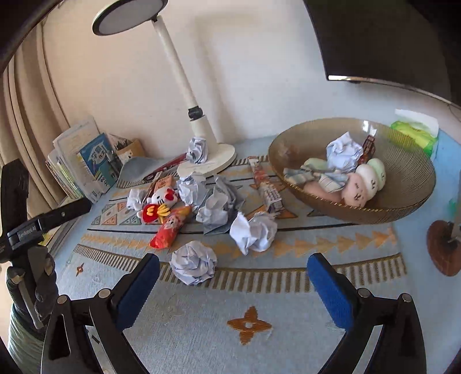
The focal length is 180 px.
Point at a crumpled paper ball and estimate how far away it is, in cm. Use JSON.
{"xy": [192, 265], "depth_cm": 19.0}
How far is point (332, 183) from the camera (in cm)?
18.6
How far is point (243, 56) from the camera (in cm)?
32.1
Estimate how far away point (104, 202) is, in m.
0.512
